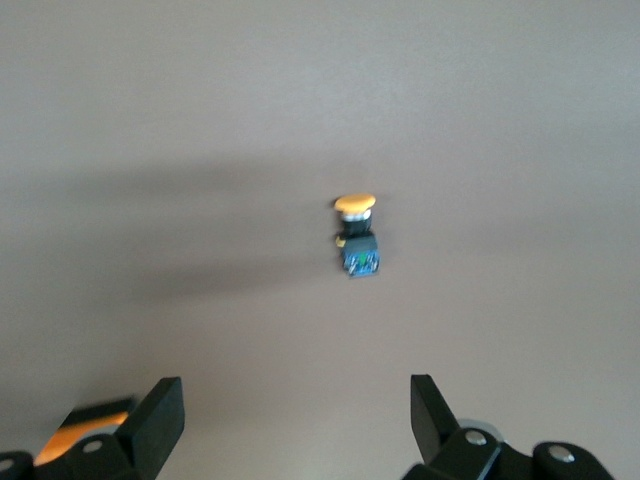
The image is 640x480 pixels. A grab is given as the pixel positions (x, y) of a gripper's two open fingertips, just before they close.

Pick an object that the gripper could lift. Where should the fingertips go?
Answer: [[325, 237], [381, 229]]

